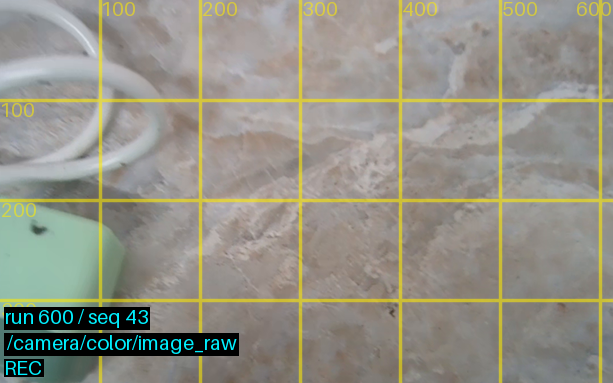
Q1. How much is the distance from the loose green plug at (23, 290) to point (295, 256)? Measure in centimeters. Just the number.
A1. 8.7

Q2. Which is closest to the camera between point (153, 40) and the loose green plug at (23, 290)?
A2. loose green plug at (23, 290)

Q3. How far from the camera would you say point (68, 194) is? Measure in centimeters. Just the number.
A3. 12.9

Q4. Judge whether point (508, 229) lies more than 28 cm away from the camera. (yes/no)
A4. no

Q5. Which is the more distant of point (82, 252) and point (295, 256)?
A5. point (295, 256)

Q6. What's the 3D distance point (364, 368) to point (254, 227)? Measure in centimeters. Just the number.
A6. 6.0

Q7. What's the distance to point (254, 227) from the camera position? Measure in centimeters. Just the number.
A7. 13.9

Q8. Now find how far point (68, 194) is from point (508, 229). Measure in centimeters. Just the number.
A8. 16.6

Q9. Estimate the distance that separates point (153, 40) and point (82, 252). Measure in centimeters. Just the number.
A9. 9.2

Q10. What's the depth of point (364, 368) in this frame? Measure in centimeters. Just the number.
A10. 12.9

